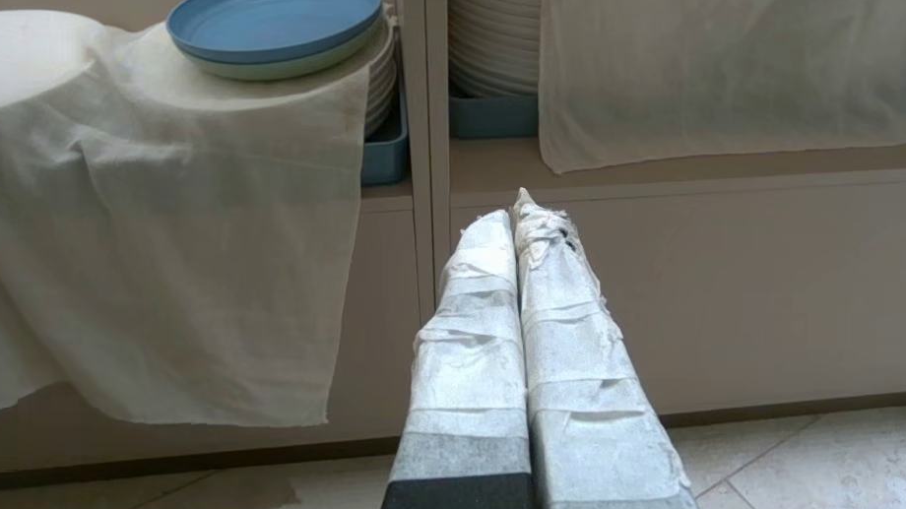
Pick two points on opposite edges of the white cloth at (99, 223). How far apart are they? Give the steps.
Physical span ≈ 34.7 cm
Edges: (90, 400), (110, 28)
Apparent span = √((110 - 90)² + (400 - 28)²) = 373 px
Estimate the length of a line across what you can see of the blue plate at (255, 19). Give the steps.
Physical span ≈ 18.7 cm
Edges: (169, 32), (380, 2)
Apparent span = √((380 - 169)² + (32 - 2)²) = 213 px
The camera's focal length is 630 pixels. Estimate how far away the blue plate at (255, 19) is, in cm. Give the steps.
Distance from the camera = focal length · physical span / apparent span = 630 · 18.7 / 213 = 55.3 cm
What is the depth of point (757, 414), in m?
0.817
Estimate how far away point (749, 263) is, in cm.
62.5
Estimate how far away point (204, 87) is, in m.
0.527
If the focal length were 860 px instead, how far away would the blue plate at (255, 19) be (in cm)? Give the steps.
Distance from the camera = focal length · physical span / apparent span = 860 · 18.7 / 213 = 75.5 cm
